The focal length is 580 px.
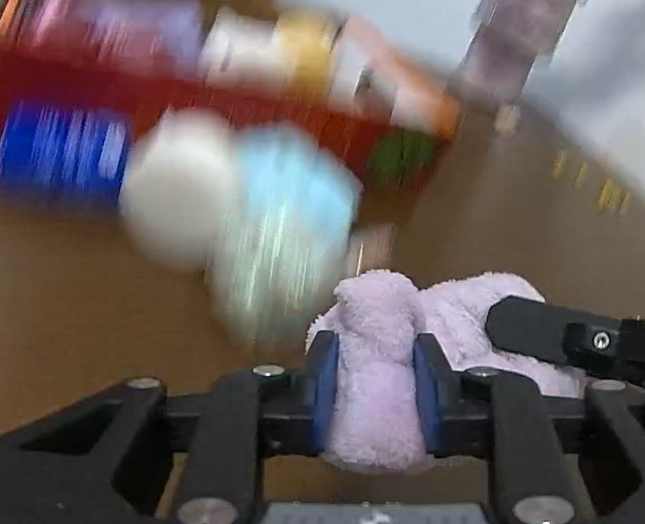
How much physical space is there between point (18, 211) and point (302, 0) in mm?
1859

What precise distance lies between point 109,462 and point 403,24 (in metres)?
1.477

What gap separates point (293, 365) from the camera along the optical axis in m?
0.270

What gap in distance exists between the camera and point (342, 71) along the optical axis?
561 mm

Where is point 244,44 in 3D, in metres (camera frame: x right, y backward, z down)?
(-0.069, -0.461, -0.182)

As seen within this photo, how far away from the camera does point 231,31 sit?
1.534ft

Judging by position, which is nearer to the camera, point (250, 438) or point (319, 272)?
point (250, 438)

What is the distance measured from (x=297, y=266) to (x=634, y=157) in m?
0.768

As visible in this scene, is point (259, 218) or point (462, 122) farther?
point (462, 122)

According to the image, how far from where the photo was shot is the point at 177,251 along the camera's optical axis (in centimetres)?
29.5

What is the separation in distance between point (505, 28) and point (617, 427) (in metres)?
0.781

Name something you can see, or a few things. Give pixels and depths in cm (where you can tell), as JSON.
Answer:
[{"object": "red box", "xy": [240, 105], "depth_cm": 34.4}, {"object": "lilac cloth", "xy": [381, 329]}]

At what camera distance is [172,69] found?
1.020 ft

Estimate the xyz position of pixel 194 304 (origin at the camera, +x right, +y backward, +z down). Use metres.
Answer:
(-0.062, -0.276, 0.021)

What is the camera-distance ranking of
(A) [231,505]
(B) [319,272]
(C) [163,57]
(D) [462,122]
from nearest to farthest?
1. (A) [231,505]
2. (B) [319,272]
3. (C) [163,57]
4. (D) [462,122]

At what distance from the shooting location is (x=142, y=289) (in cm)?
26.9

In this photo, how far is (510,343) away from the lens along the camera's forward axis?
0.498ft

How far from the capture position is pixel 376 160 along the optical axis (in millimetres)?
414
